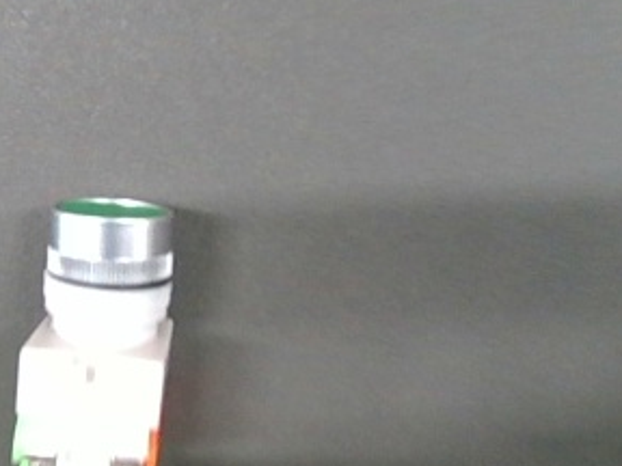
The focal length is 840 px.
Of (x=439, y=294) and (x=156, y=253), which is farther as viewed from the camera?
(x=439, y=294)

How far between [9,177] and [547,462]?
15.3 centimetres

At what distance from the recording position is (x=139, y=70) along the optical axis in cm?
19.4

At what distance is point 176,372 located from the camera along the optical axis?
20.7 centimetres

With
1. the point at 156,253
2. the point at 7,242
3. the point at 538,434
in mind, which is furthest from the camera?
the point at 538,434

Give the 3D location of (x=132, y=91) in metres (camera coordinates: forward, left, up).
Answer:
(0.194, 0.042, 0.033)

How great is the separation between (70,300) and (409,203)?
0.084m

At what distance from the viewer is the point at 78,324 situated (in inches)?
6.74

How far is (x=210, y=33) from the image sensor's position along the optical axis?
194 millimetres

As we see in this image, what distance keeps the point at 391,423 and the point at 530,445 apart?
1.42 inches

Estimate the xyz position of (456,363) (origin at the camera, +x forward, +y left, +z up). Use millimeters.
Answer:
(214, -36, -33)

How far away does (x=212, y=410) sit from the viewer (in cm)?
20.9

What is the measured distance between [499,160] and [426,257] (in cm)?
2.9

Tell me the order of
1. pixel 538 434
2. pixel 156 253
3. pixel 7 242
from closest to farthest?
1. pixel 156 253
2. pixel 7 242
3. pixel 538 434

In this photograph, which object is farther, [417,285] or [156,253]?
[417,285]

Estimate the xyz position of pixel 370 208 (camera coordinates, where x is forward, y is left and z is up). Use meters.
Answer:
(0.205, -0.014, 0.006)

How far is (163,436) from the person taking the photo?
20.9cm

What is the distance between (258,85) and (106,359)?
0.073 m

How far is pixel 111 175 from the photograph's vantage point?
0.197 meters

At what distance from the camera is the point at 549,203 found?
210mm

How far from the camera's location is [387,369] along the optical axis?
0.697ft

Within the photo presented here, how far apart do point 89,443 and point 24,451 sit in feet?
0.046
